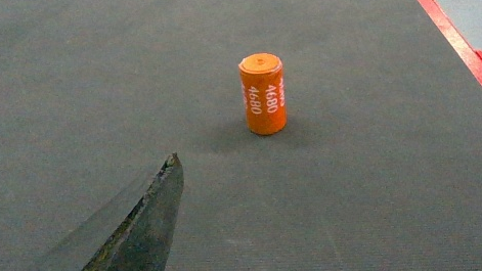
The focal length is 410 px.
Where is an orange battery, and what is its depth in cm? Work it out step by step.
Pixel: (261, 93)
Endpoints: (259, 54), (266, 135)
Apparent size = √((266 - 259)² + (135 - 54)²) = 81 px
Actual size ≈ 8.8 cm
Depth = focal length × actual size / apparent size = 410 × 8.8 / 81 = 44.5 cm
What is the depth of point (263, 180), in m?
0.389
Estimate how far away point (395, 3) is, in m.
0.771
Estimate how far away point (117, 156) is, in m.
0.423
